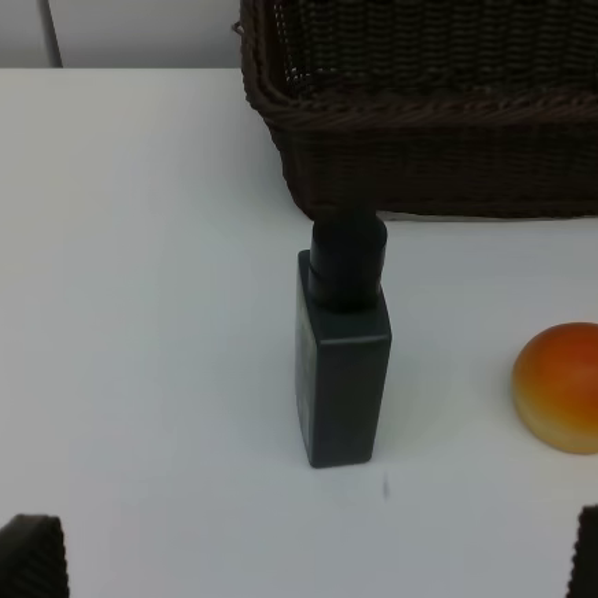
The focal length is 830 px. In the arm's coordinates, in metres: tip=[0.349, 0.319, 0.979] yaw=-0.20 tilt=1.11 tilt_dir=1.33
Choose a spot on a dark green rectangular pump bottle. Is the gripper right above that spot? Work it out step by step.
Dark green rectangular pump bottle: at (343, 350)
Spot straight below the gripper: below the picture
Error right in the picture: about 0.031 m
Error up in the picture: about 0.159 m
Picture right, in the arm's axes = (cos(yaw), sin(yaw)) = (cos(-0.20), sin(-0.20)) = (0.980, -0.199)
Picture up, in the arm's axes = (-sin(yaw), cos(yaw)) = (0.199, 0.980)
Move = error right * picture right + error up * picture up = 0.031 * (0.980, -0.199) + 0.159 * (0.199, 0.980) = (0.062, 0.150) m
Goal = tip + move = (0.349, 0.319) + (0.062, 0.150) = (0.411, 0.469) m
Distance to move = sqrt(0.062^2 + 0.150^2) = 0.162 m
Lined up (within 0.02 m)? 0.162 >= 0.02, so no
